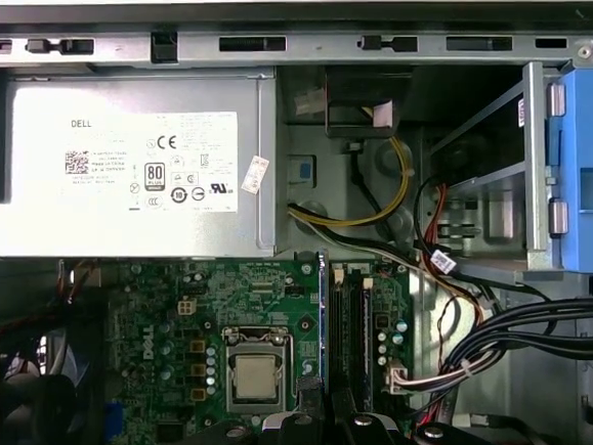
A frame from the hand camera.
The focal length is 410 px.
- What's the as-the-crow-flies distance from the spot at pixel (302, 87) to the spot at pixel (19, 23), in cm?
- 12.1 cm
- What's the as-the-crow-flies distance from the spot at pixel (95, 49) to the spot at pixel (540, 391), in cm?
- 37.7 cm
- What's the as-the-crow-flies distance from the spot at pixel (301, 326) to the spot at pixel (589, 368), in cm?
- 23.3 cm
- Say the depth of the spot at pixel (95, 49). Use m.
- Roughly 0.167 m from the viewpoint.
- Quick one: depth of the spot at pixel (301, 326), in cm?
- 30.9 cm, roughly.
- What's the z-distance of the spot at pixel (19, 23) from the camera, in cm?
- The depth is 16.3 cm.
